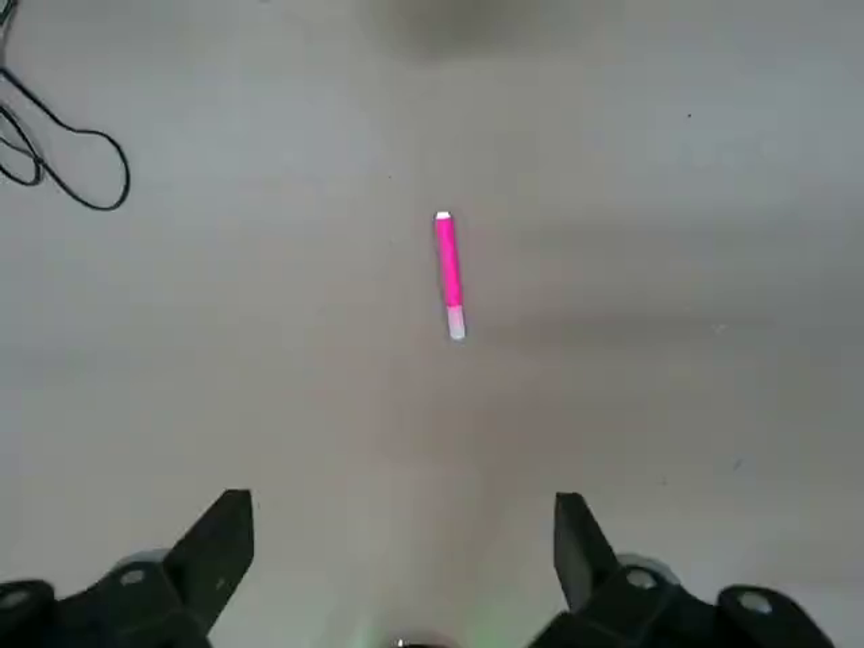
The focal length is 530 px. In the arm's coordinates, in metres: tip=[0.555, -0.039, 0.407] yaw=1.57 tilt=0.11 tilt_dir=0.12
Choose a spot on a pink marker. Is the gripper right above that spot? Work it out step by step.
Pink marker: at (446, 230)
Where the gripper would land: (427, 287)
Offset right in the image ≈ 0.019 m
Offset up in the image ≈ 0.060 m
Image right, in the arm's axes = (cos(yaw), sin(yaw)) = (cos(1.57), sin(1.57)) = (0.001, 1.000)
Image up, in the arm's axes = (-sin(yaw), cos(yaw)) = (-1.000, 0.001)
Move = offset right * image right + offset up * image up = 0.019 * (0.001, 1.000) + 0.060 * (-1.000, 0.001) = (-0.060, 0.019) m
Goal = tip + move = (0.555, -0.039) + (-0.060, 0.019) = (0.495, -0.020) m
Length of the move = sqrt((-0.060)^2 + 0.019^2) = 0.063 m
Lined up (within 0.02 m)? 0.063 >= 0.02, so no
